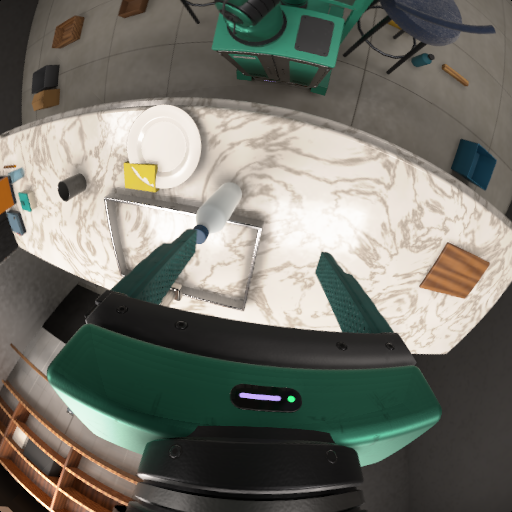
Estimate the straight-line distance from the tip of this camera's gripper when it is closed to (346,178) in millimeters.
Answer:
462

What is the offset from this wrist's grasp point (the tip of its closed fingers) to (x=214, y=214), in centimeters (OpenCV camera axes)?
(-8.8, -8.2, 23.1)

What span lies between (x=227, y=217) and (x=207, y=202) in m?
0.056

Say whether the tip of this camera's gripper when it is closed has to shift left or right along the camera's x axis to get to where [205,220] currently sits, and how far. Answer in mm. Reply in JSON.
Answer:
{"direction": "left", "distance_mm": 104}

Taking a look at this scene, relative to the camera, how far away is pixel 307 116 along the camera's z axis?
52.4 centimetres

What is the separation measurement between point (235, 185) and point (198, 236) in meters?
0.245

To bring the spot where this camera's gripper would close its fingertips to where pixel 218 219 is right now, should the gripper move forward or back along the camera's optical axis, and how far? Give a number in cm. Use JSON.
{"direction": "forward", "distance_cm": 23.7}

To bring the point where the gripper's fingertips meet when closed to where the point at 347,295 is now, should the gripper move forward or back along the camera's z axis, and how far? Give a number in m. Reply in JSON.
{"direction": "back", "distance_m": 0.071}

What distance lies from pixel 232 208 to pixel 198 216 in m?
0.103

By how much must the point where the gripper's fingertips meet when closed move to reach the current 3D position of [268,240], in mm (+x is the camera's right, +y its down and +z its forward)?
(38, -45, 481)

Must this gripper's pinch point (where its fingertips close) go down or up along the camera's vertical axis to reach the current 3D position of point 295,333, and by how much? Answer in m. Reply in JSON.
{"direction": "down", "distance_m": 0.033}

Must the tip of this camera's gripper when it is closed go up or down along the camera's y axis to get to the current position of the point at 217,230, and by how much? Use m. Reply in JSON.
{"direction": "up", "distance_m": 0.051}

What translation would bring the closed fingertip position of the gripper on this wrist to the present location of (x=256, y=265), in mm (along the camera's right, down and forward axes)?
(0, 37, 545)

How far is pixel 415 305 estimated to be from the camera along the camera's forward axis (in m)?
0.759

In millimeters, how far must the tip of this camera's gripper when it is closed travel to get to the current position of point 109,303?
153

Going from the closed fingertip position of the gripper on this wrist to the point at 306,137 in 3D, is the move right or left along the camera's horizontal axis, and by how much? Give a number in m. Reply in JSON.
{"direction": "right", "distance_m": 0.128}

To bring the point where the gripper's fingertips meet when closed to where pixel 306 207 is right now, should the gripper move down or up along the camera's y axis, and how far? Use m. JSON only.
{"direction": "up", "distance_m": 0.136}

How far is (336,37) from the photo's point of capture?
1.289 ft

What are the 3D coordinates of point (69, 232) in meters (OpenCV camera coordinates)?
(-0.947, -0.119, 0.815)

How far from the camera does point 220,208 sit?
17.87 inches
